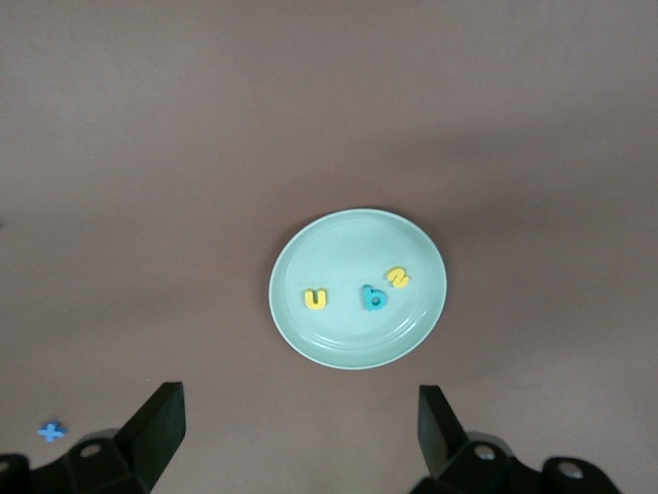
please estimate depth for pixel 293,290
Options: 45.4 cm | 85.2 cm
45.4 cm
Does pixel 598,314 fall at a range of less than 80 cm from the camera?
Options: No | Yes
Yes
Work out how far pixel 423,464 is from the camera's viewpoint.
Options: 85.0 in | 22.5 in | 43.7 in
22.5 in
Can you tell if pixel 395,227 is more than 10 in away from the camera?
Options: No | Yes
Yes
